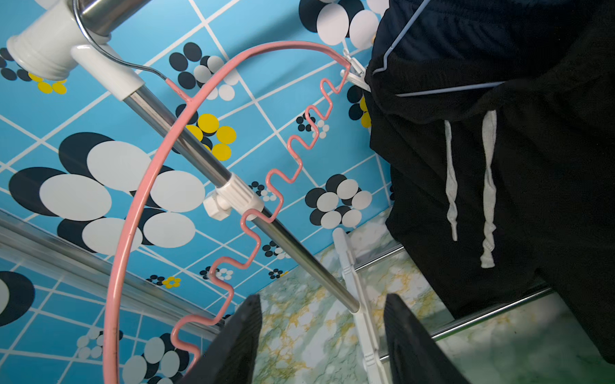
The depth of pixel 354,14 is 0.36 m.
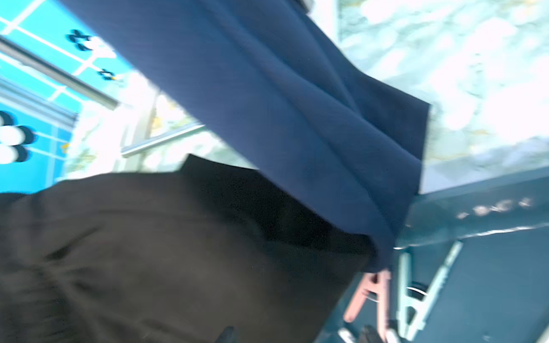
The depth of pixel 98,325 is 0.17 m.
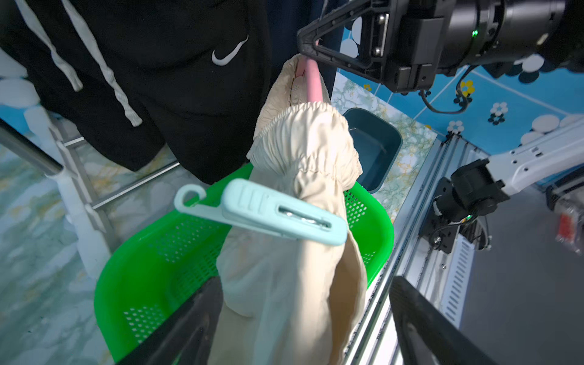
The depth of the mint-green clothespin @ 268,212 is 0.09 m.
